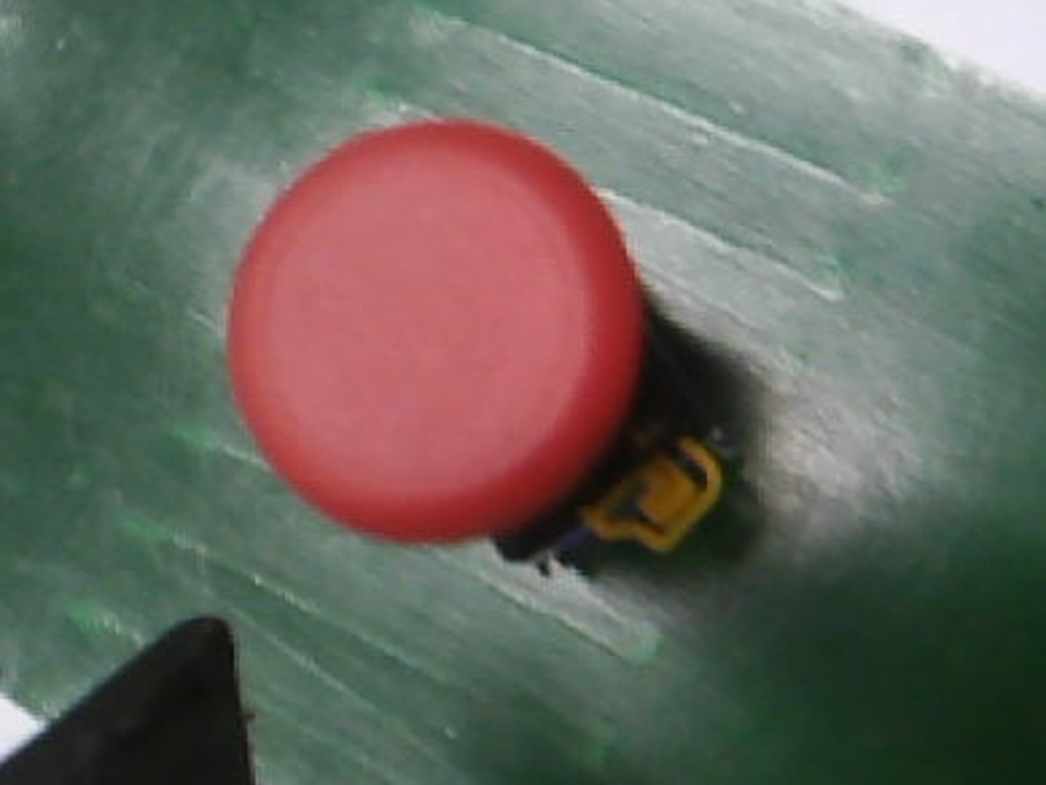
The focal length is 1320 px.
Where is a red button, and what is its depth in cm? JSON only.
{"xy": [434, 321], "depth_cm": 11.7}
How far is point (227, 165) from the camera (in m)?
0.203
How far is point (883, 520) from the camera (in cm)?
18.1
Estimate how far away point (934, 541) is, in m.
0.180
